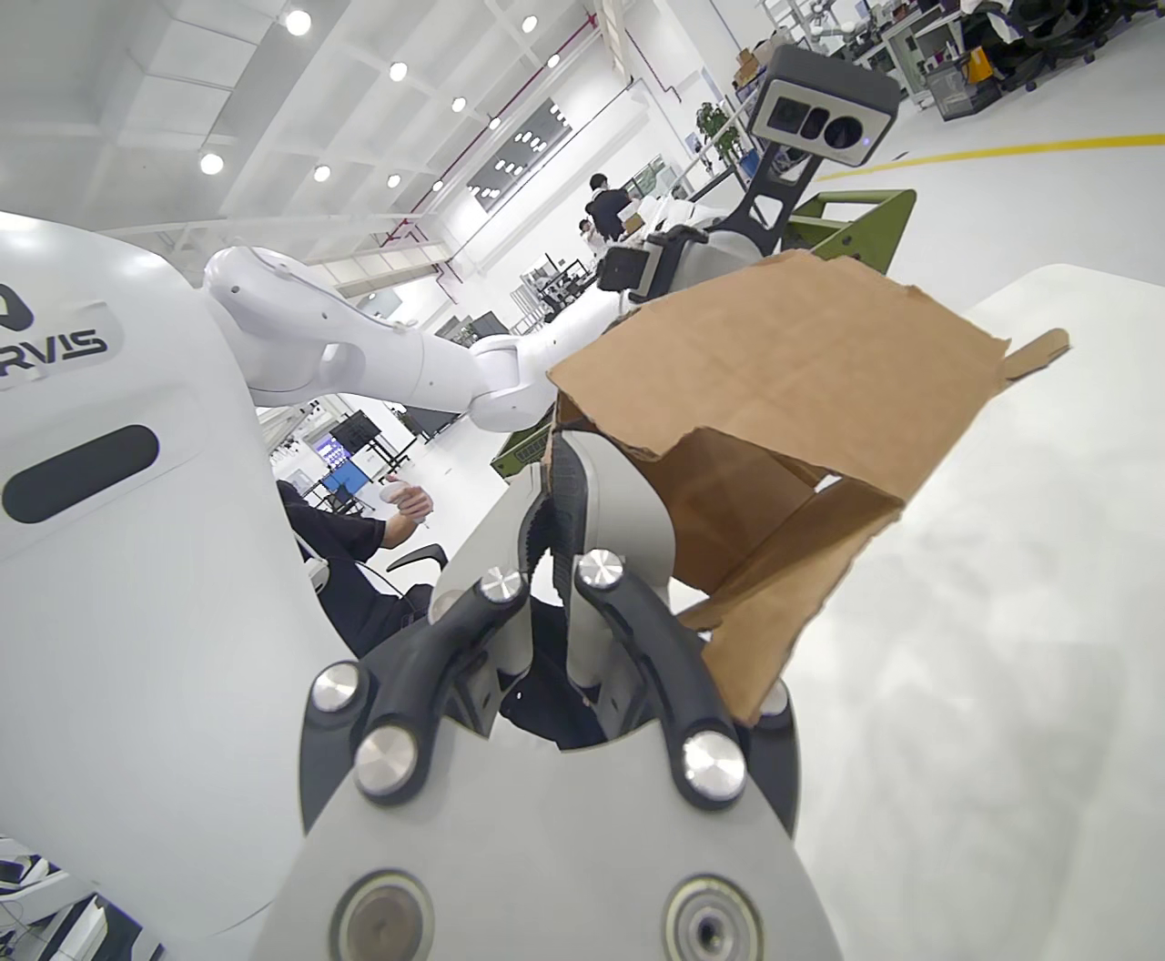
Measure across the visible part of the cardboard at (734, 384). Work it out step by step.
Physical size ≈ 8.4 cm
Edge pixels: (643, 307), (893, 519)
Size in the image = √((893 - 643)² + (519 - 307)²) = 328 px
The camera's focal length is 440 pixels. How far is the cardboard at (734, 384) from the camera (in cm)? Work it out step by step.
Depth = focal length × physical size / size in the image = 440 × 8.4 / 328 = 11.3 cm
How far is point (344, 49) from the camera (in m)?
3.81
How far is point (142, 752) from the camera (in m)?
0.21
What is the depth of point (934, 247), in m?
1.96
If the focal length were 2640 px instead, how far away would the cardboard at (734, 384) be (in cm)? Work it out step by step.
Depth = focal length × physical size / size in the image = 2640 × 8.4 / 328 = 67.6 cm
